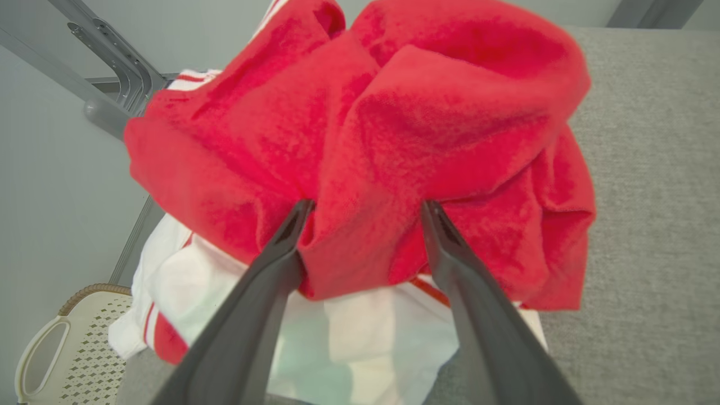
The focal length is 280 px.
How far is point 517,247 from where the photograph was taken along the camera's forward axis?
3.42 inches

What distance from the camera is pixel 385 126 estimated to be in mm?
89

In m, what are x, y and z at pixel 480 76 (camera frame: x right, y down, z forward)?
(0.040, -0.038, 0.090)

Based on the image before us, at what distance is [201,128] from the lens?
108 millimetres

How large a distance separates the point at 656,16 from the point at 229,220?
1.983 feet

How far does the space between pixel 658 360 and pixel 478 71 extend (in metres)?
0.114

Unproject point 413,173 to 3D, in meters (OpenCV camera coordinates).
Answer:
(0.018, -0.007, 0.093)

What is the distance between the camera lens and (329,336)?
9.2 centimetres

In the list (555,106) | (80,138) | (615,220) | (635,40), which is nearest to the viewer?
(555,106)

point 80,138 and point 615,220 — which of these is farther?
point 80,138

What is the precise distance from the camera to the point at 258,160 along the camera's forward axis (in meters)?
0.102

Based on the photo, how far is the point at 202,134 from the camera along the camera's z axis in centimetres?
10.7

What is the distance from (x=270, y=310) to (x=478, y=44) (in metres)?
0.109

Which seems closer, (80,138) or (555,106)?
(555,106)

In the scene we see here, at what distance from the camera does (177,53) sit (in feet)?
1.991

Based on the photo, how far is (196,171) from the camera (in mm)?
100

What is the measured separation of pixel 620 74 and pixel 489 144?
11.7cm

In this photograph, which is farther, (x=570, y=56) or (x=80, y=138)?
(x=80, y=138)

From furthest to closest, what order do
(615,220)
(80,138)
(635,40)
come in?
(80,138) → (635,40) → (615,220)

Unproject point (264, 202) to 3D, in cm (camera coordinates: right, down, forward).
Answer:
(-3.3, 0.3, 9.6)

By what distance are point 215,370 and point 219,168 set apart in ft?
0.228

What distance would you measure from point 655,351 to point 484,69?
11.2 cm

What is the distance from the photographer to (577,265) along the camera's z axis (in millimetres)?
90
